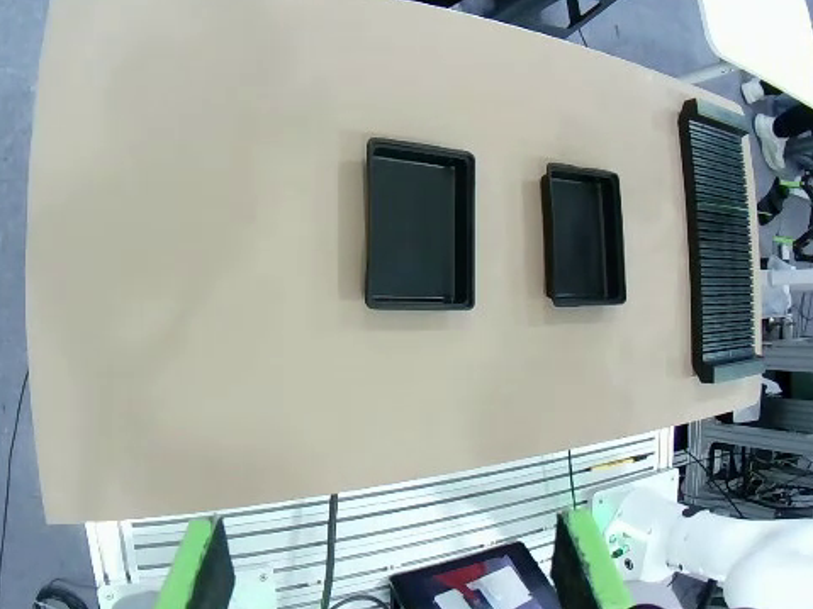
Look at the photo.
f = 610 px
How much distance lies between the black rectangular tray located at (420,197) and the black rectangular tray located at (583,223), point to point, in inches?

10 in

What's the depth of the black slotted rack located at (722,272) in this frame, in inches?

37 in

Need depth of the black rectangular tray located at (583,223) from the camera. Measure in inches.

33 in

